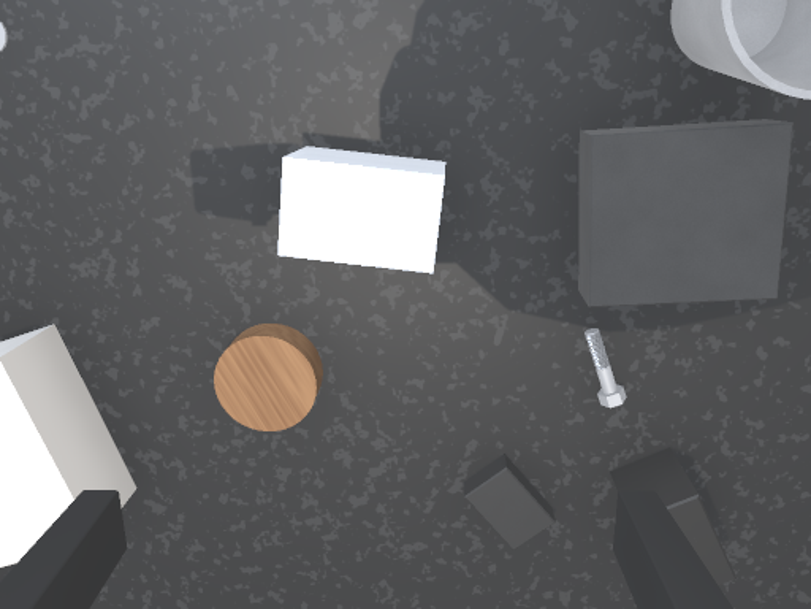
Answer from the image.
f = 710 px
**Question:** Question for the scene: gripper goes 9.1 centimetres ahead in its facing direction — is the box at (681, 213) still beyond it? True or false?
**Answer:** true

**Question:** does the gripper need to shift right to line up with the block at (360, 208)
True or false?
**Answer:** false

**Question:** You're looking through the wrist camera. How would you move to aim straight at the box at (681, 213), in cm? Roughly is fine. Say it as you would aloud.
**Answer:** right by thirteen centimetres and up by two centimetres

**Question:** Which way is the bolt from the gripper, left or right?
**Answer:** right

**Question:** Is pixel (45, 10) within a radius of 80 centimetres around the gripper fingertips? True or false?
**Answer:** true

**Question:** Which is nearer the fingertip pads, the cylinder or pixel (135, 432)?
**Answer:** the cylinder

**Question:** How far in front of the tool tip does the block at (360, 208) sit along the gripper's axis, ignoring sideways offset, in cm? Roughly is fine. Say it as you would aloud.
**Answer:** twenty centimetres

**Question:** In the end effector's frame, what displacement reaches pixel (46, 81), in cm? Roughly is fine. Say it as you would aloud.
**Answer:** left by eighteen centimetres, up by eight centimetres and forward by twenty-six centimetres

